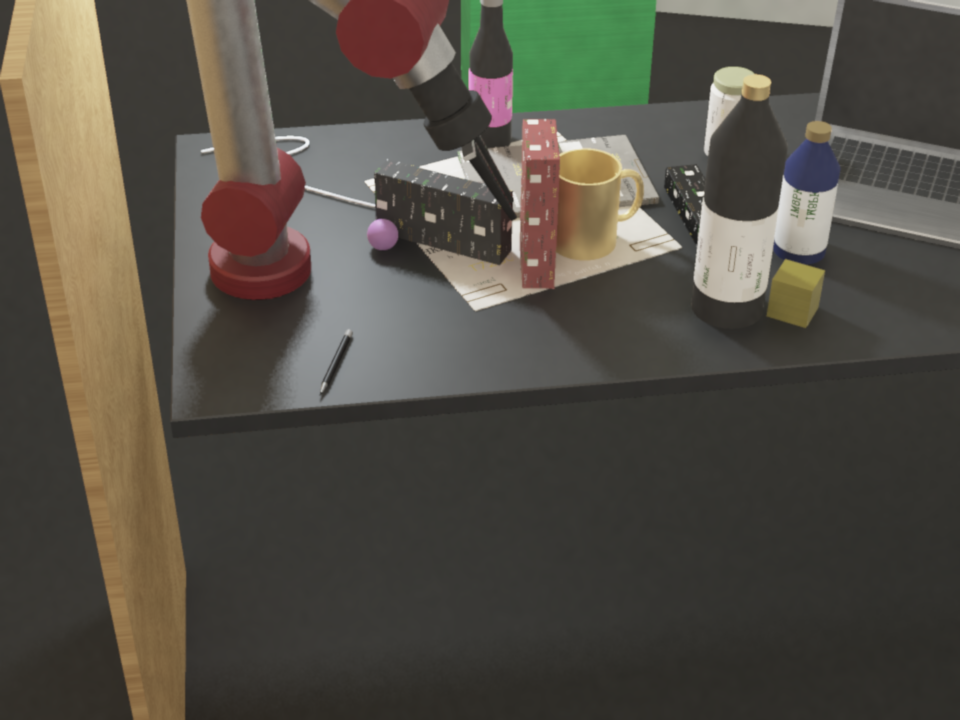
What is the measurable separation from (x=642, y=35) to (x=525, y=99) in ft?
0.94

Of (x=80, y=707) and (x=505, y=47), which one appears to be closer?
(x=505, y=47)

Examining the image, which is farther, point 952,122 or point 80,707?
point 80,707

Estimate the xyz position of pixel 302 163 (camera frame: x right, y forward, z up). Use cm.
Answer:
(-24.8, 215.8, 27.4)

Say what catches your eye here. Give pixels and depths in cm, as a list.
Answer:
- pen (336,360): 180.2 cm

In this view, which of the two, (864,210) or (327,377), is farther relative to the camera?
(864,210)

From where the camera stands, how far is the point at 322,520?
9.447 feet

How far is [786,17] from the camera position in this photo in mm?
4478

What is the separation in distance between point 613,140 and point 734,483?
995 millimetres

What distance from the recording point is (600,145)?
2.18 m

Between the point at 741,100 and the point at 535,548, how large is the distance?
1.29 metres

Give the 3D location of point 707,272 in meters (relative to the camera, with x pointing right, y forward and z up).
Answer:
(0.270, 1.836, 0.104)

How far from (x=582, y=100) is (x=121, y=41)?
1.60 m

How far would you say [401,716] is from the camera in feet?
8.29

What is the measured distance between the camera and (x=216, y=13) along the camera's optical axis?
1.70 metres

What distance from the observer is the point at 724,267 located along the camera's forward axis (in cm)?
181.6

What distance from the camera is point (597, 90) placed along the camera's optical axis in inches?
133.99

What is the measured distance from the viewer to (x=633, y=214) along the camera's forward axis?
2001mm
